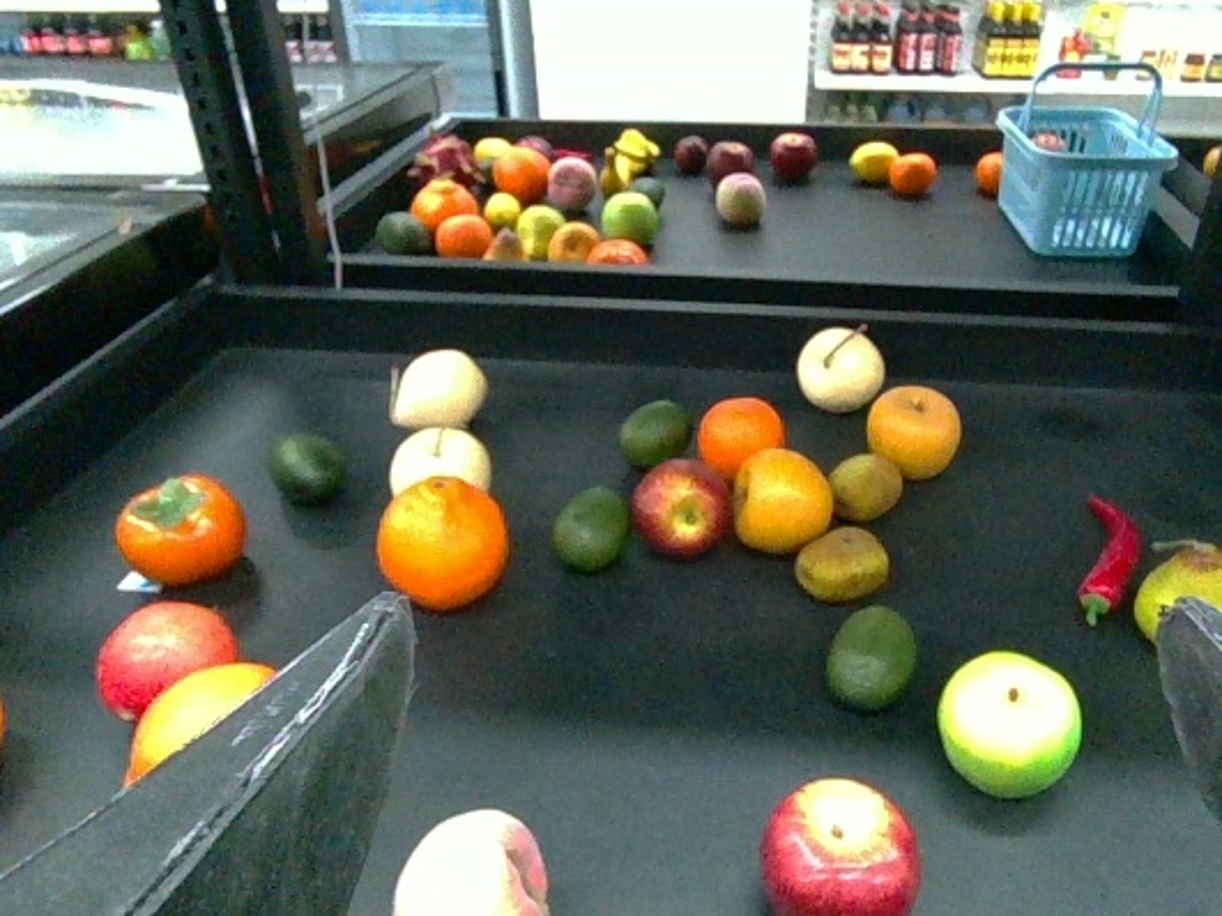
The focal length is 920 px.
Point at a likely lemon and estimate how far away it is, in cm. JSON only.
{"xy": [875, 162], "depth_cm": 180.5}
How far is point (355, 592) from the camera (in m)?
0.710
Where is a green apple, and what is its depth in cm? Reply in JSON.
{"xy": [1009, 723], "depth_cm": 53.4}
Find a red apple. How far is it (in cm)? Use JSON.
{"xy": [843, 864], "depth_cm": 44.9}
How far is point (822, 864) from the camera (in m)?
0.450
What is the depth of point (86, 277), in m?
0.918
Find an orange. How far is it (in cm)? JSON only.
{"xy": [447, 544], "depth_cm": 65.9}
